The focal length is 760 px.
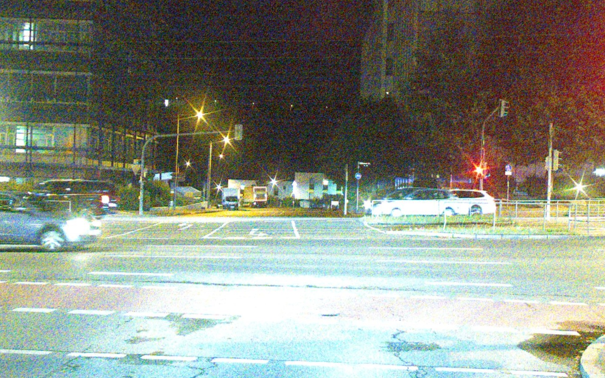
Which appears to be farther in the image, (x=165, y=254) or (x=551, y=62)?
(x=551, y=62)

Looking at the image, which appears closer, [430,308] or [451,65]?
[430,308]

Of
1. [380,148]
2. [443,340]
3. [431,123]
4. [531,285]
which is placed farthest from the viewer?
[380,148]

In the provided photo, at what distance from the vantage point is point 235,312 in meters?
9.61

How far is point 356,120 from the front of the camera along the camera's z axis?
59.0 m

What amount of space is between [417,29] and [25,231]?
49.3m

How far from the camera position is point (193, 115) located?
68.6 metres

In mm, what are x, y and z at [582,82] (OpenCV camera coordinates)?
(19580, -7069, 52262)

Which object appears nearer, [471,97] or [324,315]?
[324,315]

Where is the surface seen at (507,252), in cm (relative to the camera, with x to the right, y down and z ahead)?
(511, 152, 1871)

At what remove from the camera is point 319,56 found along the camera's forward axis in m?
31.0

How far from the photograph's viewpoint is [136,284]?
12373 millimetres

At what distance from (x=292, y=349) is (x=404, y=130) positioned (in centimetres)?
4589

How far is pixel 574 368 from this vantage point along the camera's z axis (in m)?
6.94

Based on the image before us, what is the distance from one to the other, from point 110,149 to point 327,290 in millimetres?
56243

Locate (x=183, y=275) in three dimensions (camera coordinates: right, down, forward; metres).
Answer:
(-2.14, 1.47, 13.79)

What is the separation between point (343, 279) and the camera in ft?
44.2

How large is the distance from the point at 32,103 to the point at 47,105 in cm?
107

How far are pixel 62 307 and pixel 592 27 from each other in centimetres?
5003

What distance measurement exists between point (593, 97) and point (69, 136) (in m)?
38.8

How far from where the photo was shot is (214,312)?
31.6ft

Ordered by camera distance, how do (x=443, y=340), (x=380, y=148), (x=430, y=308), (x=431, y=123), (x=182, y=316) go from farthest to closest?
(x=380, y=148) > (x=431, y=123) > (x=430, y=308) > (x=182, y=316) > (x=443, y=340)

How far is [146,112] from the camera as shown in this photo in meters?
74.9
